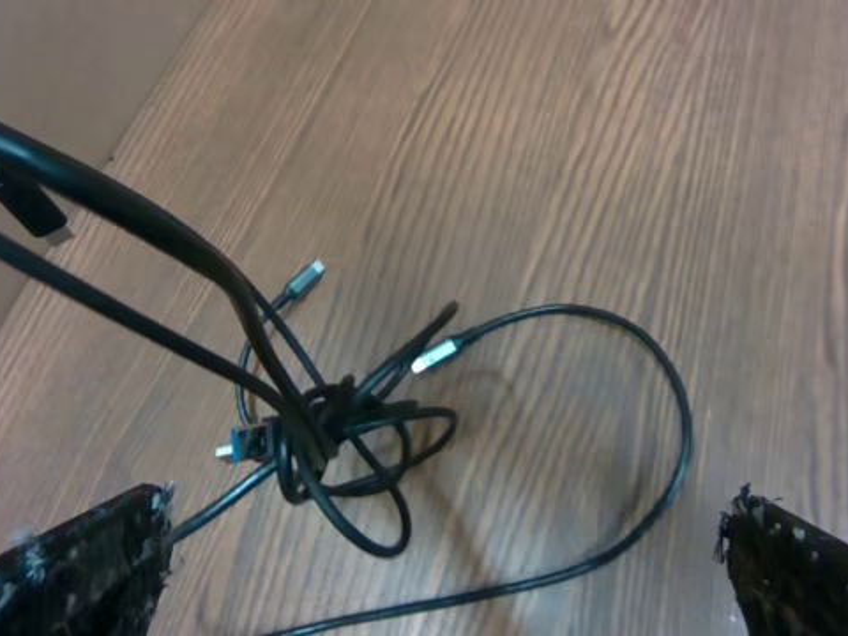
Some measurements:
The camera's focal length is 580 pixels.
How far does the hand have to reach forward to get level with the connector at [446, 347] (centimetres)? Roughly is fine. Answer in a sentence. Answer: The along-axis distance from the fingertips to the connector at [446, 347] works out to 22 cm.
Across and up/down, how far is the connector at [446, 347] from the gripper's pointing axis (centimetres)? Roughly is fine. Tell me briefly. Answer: Move the gripper 1 cm left and 9 cm down.
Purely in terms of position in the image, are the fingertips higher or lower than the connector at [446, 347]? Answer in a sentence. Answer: In the image, the fingertips appear lower than the connector at [446, 347].
